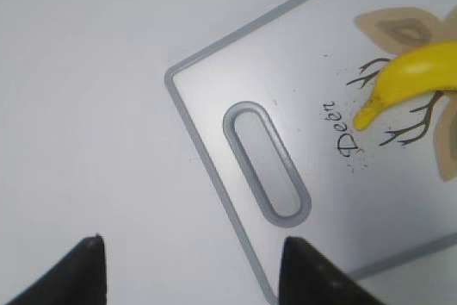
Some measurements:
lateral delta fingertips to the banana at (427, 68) 16.1 cm to the right.
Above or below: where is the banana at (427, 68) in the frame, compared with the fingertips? Above.
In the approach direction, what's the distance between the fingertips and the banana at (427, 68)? Roughly 19.0 cm.
